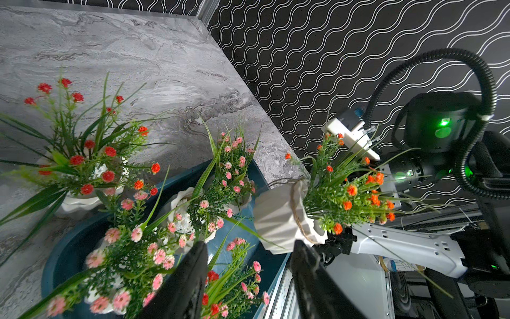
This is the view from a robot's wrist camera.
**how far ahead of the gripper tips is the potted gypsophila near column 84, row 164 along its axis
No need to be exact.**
8 centimeters.

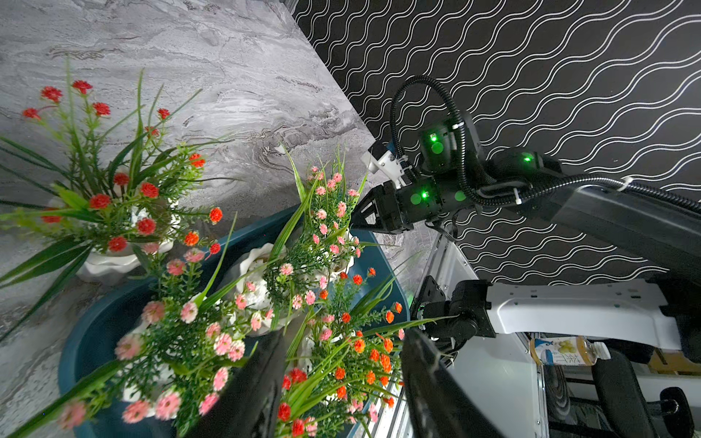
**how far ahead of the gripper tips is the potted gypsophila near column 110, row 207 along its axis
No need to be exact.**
8 centimeters.

